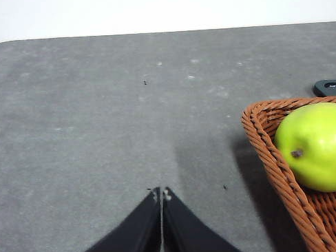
Need depth of the green apple @ (325, 147) from the camera. I need it in m. Leave out the unit.
Answer:
0.232
From the camera, how far is the surface at (160, 25) in m? Leave out the unit.
Answer:
0.707
How far away from the viewer does the brown wicker basket @ (277, 161) sit in m? Leave out the unit.
Answer:
0.228
If you stretched a string from the brown wicker basket @ (277, 161) straight to the green apple @ (325, 147), how long would it be in m? Leave out the unit.
Answer:
0.038
